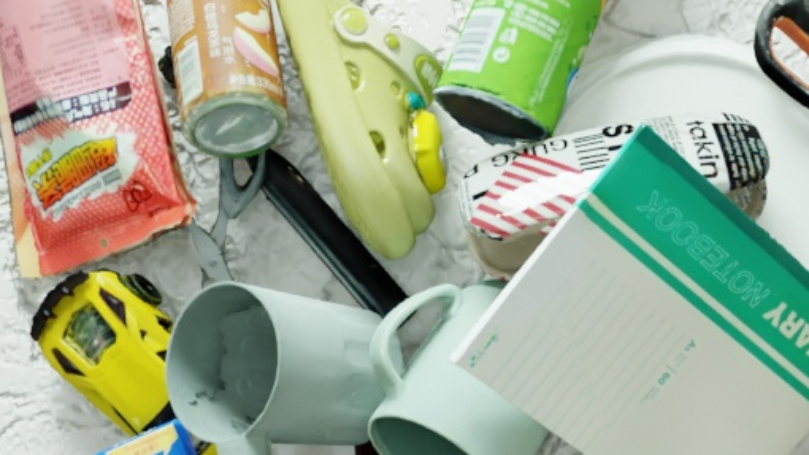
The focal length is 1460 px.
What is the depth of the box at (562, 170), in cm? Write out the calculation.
Edges: (466, 224), (768, 152)
True span parallel to the image plane ≈ 16.5 cm
Span in pixels = sqrt((768 - 466)^2 + (224 - 152)^2) = 310 px
Depth = focal length * true span / span in pixels = 1460 * 16.5 / 310 = 77.7 cm
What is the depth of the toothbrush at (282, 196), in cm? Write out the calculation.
Edges: (165, 51), (391, 309)
True span parallel to the image plane ≈ 19.7 cm
Span in pixels = sqrt((391 - 165)^2 + (309 - 51)^2) = 343 px
Depth = focal length * true span / span in pixels = 1460 * 19.7 / 343 = 83.9 cm
